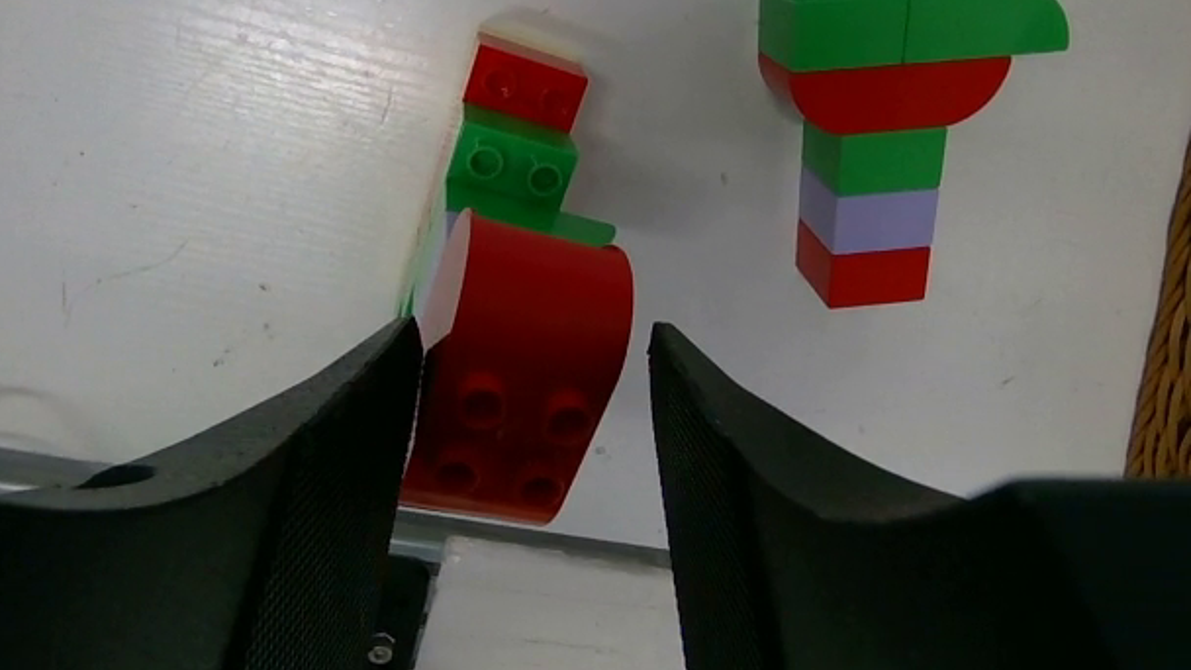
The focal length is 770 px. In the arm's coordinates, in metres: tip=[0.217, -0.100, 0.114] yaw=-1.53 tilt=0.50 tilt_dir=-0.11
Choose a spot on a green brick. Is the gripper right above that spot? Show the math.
Green brick: pixel (892, 161)
Going straight down, the gripper lands at: (531, 330)
Offset right in the picture ≈ 0.107 m
Offset up in the picture ≈ 0.010 m
Picture right, in the arm's axes = (cos(yaw), sin(yaw)) = (cos(-1.53), sin(-1.53)) = (0.041, -0.999)
Picture up, in the arm's axes = (-sin(yaw), cos(yaw)) = (0.999, 0.041)
Move = offset right × picture right + offset up × picture up = 0.107 × (0.041, -0.999) + 0.010 × (0.999, 0.041) = (0.014, -0.106) m
New position = tip + move = (0.217, -0.100) + (0.014, -0.106) = (0.231, -0.206) m
Distance to move = √(0.014² + (-0.106)²) = 0.107 m
Lined up (within 0.02 m)? 0.107 ≥ 0.02, so no
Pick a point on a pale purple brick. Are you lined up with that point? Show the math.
Pale purple brick: pixel (880, 220)
Going straight down, the gripper lands at: (531, 330)
Offset right in the picture ≈ 0.107 m
Offset up in the picture ≈ -0.008 m (as if seen from straight overhead; perspective puts the point's pixel above the landing spot)
Picture right, in the arm's axes = (cos(yaw), sin(yaw)) = (cos(-1.53), sin(-1.53)) = (0.041, -0.999)
Picture up, in the arm's axes = (-sin(yaw), cos(yaw)) = (0.999, 0.041)
Move = offset right × picture right + offset up × picture up = 0.107 × (0.041, -0.999) + (-0.008) × (0.999, 0.041) = (-0.004, -0.107) m
New position = tip + move = (0.217, -0.100) + (-0.004, -0.107) = (0.213, -0.207) m
Distance to move = √((-0.004)² + (-0.107)²) = 0.107 m
Lined up (within 0.02 m)? 0.107 ≥ 0.02, so no
